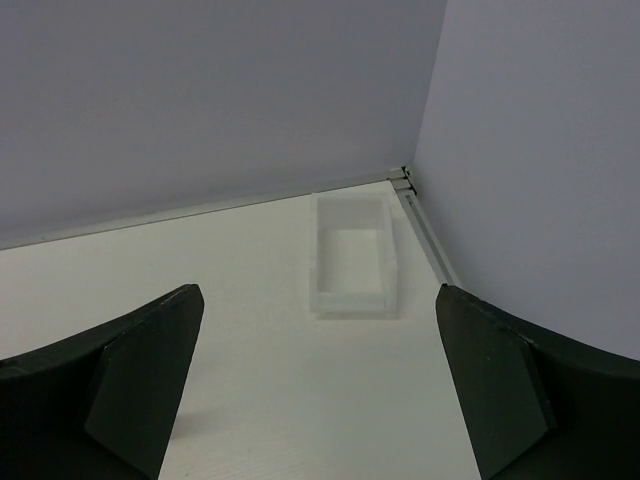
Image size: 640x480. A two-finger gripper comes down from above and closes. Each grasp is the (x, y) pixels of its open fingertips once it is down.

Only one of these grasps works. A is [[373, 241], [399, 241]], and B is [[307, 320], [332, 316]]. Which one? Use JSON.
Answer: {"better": "A", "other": "slips"}

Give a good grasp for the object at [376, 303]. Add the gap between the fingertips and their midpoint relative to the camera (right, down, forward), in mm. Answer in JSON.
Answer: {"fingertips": [[375, 248], [397, 248]], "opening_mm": 33, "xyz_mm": [105, 15, 593]}

